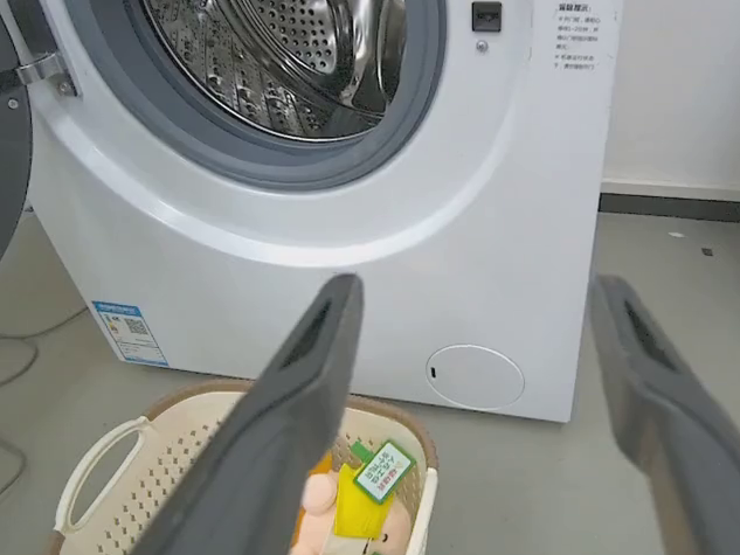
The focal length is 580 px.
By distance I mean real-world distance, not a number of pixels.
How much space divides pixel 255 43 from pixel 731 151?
2.476 feet

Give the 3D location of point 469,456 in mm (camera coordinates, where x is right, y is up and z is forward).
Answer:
(116, -210, 676)

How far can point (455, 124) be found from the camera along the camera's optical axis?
479mm

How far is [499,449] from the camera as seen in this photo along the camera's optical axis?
67.7cm

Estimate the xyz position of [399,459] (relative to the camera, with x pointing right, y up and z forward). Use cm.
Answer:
(2.8, -17.1, 55.3)

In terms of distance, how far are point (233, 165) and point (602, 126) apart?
0.354 meters

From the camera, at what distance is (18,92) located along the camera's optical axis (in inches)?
21.73

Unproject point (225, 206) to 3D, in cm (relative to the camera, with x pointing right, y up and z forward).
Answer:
(-14.7, 7.5, 62.3)

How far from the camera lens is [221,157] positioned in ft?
1.935

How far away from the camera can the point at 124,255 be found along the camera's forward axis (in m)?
0.696

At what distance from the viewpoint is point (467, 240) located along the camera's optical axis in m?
0.527

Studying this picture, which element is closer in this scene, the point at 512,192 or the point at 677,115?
the point at 512,192

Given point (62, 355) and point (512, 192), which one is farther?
point (62, 355)

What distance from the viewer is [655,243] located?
928 millimetres

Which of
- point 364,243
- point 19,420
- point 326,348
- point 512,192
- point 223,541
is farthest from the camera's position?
point 19,420

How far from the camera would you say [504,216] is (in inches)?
19.57

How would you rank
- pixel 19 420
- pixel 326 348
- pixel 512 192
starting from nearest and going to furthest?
pixel 326 348, pixel 512 192, pixel 19 420

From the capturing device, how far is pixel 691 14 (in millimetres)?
757

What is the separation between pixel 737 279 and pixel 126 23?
87.4cm

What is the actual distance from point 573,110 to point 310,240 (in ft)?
0.989

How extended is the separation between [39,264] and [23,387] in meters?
0.329

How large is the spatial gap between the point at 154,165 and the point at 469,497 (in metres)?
0.483

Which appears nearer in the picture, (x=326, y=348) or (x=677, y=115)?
(x=326, y=348)
